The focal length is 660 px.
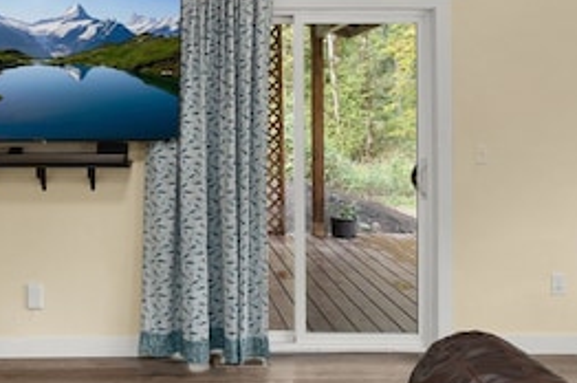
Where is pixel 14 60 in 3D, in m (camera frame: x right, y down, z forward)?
(-1.46, -0.70, 3.39)

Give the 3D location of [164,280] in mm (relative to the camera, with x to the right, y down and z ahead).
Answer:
(-710, 485, 3804)

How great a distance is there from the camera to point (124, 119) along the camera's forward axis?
3597mm

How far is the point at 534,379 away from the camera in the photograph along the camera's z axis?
58.7 inches

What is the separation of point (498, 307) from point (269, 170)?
156 centimetres

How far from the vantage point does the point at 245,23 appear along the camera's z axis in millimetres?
3667

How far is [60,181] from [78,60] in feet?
2.47

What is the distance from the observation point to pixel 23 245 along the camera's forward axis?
3845 millimetres

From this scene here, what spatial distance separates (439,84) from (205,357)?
2.04m

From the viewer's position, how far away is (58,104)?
350 cm

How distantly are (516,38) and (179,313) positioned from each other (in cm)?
252

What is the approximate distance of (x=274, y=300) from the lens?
4.27 meters

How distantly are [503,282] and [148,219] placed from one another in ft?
6.88

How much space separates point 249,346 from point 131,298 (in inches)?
29.1

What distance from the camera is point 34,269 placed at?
3.87 metres

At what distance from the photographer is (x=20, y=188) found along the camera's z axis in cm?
380

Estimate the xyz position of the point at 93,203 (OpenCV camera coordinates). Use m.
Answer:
(-1.14, 0.06, 3.85)

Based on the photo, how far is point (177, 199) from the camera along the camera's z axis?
377cm
